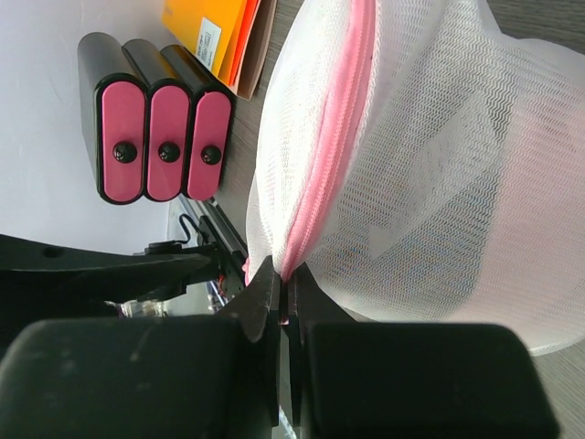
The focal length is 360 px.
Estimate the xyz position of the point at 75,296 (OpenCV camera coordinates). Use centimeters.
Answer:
(-13.0, 4.6, 21.0)

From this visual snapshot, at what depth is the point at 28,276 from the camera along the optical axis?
0.183 meters

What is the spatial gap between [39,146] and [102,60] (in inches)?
11.99

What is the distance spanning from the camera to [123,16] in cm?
60.9

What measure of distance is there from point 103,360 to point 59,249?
0.199 meters

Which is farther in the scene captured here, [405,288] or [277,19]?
[277,19]

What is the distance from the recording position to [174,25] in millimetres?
581

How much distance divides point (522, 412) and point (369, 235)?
10.5 centimetres

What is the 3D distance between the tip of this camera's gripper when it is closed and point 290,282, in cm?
3.8

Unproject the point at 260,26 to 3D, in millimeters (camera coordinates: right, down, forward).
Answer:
(-40, -230, 426)

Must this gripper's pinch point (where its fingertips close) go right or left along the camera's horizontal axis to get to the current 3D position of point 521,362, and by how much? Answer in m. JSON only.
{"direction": "right", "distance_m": 0.024}

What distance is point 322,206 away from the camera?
108 mm

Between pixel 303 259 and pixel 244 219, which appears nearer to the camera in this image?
pixel 303 259

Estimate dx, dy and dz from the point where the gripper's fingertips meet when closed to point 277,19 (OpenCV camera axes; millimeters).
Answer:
(-16, -250, 264)

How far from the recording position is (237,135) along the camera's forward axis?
0.529 metres

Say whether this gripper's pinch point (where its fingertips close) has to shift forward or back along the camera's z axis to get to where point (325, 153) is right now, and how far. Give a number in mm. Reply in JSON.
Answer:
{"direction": "back", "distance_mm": 43}

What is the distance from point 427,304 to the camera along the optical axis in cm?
14.5

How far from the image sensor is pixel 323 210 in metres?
0.108

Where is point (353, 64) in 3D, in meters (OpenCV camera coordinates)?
(0.017, -0.045, 0.103)

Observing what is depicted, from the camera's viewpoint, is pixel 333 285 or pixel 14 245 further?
pixel 14 245

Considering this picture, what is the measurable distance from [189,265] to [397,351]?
198 mm

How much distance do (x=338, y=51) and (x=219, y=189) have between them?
51.6 centimetres

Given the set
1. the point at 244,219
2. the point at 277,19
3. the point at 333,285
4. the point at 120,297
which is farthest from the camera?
the point at 244,219

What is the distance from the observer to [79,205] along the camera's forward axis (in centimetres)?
75.5

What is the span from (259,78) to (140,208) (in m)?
0.515

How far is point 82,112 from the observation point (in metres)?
0.562

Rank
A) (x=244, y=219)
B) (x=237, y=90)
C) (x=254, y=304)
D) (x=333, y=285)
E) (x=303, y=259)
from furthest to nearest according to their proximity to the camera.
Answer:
(x=244, y=219) > (x=237, y=90) > (x=333, y=285) > (x=303, y=259) > (x=254, y=304)
